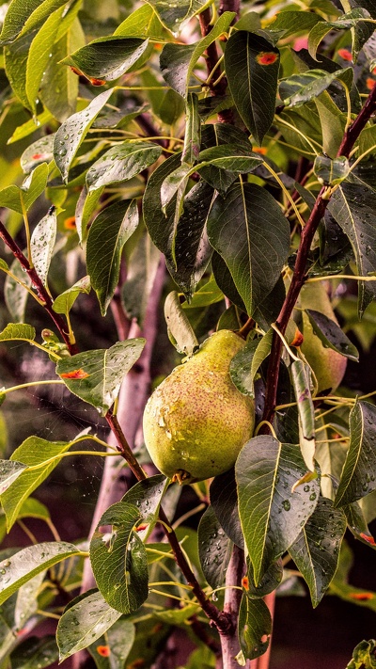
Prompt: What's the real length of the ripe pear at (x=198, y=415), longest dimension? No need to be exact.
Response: Approximately 4 inches.

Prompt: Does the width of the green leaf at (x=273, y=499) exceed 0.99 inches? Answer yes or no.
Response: Yes.

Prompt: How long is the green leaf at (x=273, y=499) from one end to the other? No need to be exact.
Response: Approximately 3 inches.

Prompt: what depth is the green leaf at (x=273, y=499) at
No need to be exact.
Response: Approximately 23 inches.

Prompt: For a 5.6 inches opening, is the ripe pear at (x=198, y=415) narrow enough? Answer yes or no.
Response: Yes.

